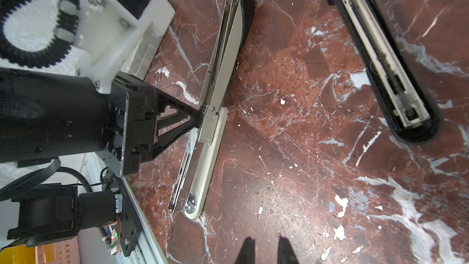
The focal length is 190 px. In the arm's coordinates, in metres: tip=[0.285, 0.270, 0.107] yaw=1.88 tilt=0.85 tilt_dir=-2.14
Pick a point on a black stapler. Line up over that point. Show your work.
Black stapler: at (382, 60)
Spot straight below the gripper: (325, 210)
Error right in the image: about 0.054 m
Error up in the image: about 0.103 m
Image right, in the arm's axes = (cos(yaw), sin(yaw)) = (cos(1.88), sin(1.88)) = (-0.304, 0.953)
Image up, in the arm's axes = (-sin(yaw), cos(yaw)) = (-0.953, -0.304)
Move = error right * image right + error up * image up = 0.054 * (-0.304, 0.953) + 0.103 * (-0.953, -0.304) = (-0.115, 0.020) m
Target = tip + move = (0.285, 0.270) + (-0.115, 0.020) = (0.170, 0.290) m
Distance to move = sqrt((-0.115)^2 + 0.020^2) = 0.117 m
Already lined up (within 0.02 m)? 0.117 >= 0.02, so no
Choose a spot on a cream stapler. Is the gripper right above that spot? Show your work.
Cream stapler: at (216, 105)
Spot straight below the gripper: (325, 210)
Error right in the image: about -0.124 m
Error up in the image: about 0.107 m
Image right, in the arm's axes = (cos(yaw), sin(yaw)) = (cos(1.88), sin(1.88)) = (-0.304, 0.953)
Image up, in the arm's axes = (-sin(yaw), cos(yaw)) = (-0.953, -0.304)
Move = error right * image right + error up * image up = -0.124 * (-0.304, 0.953) + 0.107 * (-0.953, -0.304) = (-0.064, -0.151) m
Target = tip + move = (0.285, 0.270) + (-0.064, -0.151) = (0.221, 0.119) m
Distance to move = sqrt((-0.064)^2 + (-0.151)^2) = 0.164 m
Lined up (within 0.02 m)? 0.164 >= 0.02, so no
